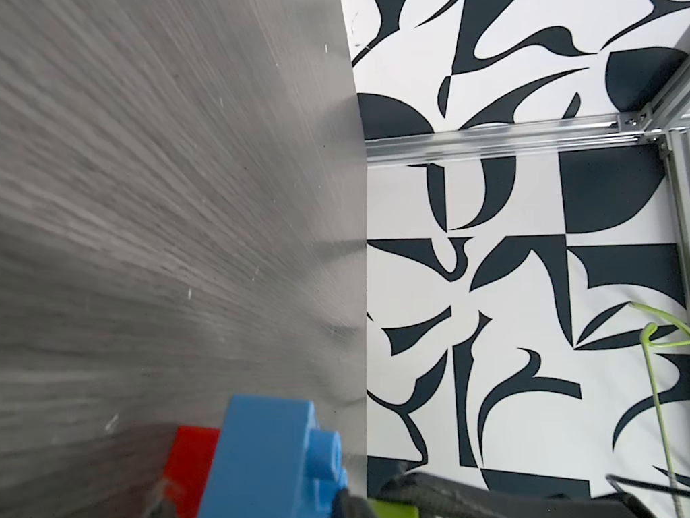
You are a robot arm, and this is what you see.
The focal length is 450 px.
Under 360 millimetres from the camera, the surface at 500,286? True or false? False
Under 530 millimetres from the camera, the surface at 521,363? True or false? False
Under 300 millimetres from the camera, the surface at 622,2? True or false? False
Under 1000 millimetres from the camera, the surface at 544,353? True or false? True
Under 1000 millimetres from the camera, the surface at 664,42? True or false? True
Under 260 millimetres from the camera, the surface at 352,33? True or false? False
